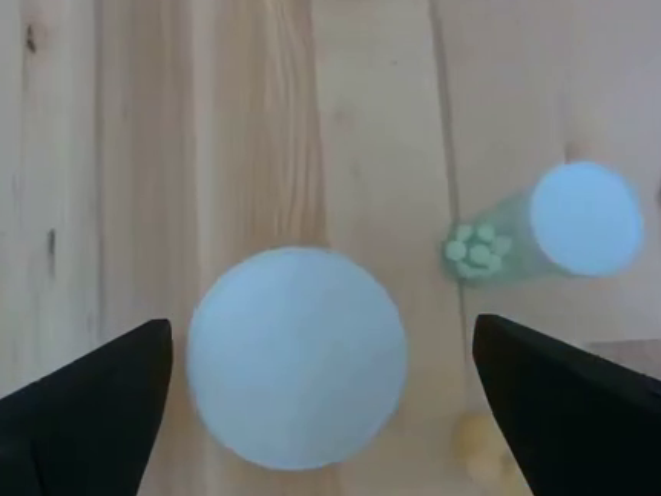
The distance from the camera to the white cap at (585, 209) is 11.4 centimetres.
Measured across, the white cap at (585, 209) comes to 2.7 centimetres.
